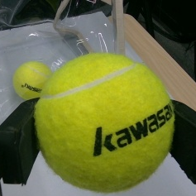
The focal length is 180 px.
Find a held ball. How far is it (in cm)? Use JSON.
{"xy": [105, 124], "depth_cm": 6.7}
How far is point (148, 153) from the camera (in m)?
0.072
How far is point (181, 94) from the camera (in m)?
0.379
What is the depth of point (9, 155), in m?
0.069
